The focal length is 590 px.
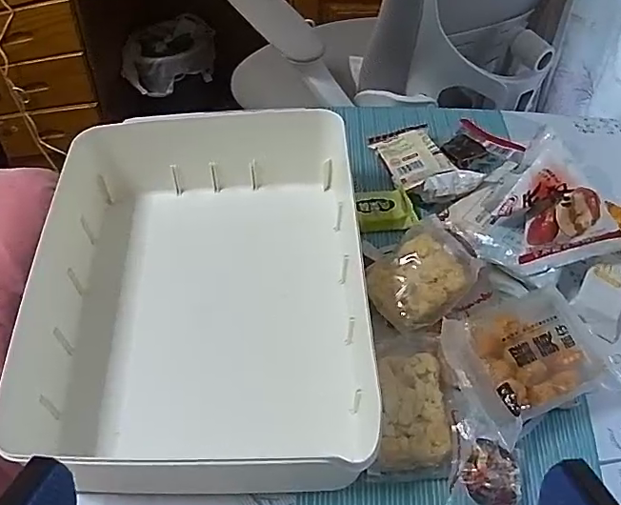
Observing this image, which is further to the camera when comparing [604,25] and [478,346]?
[604,25]

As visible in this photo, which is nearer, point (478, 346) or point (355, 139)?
point (478, 346)

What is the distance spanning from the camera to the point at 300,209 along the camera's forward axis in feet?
1.820

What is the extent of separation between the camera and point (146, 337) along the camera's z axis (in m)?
0.465

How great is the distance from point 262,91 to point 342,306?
0.640m

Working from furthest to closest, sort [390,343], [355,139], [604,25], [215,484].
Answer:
[604,25] > [355,139] > [390,343] > [215,484]

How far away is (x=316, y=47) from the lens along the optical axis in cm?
72.9

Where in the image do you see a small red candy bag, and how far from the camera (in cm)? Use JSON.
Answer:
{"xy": [485, 474], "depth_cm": 35.3}

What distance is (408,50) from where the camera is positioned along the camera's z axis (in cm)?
71.2

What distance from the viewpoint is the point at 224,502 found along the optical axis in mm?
377

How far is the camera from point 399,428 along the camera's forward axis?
384 mm

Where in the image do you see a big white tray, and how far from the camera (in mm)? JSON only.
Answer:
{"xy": [201, 305], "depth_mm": 485}

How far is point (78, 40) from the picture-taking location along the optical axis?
1257 millimetres

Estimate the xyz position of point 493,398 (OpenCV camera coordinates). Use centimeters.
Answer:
(12.4, 9.7, 37.4)

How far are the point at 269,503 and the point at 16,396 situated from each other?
0.618ft

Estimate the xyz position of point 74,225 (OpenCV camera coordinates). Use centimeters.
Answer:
(-20.5, -2.6, 48.3)

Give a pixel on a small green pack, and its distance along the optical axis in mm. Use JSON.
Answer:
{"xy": [382, 207], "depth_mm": 535}

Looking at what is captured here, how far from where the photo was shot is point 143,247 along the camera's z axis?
528 millimetres

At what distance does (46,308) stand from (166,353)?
0.338 ft

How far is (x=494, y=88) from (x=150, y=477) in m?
0.663
